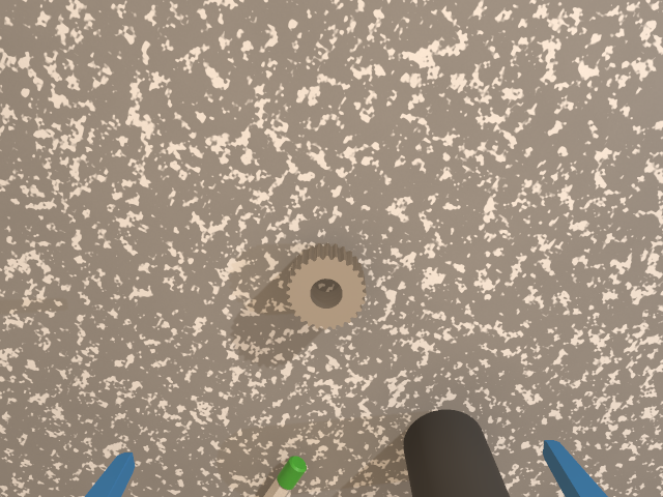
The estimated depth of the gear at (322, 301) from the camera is 21.9 centimeters.
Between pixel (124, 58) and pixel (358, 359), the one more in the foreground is pixel (124, 58).
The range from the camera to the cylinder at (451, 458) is 21.8 centimeters.
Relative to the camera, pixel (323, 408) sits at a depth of 24.8 centimeters.
